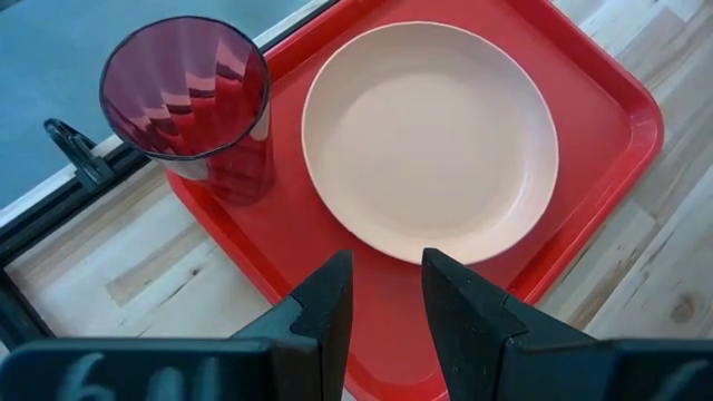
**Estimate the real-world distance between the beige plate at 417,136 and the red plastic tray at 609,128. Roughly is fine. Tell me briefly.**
Straight line: 232 millimetres.

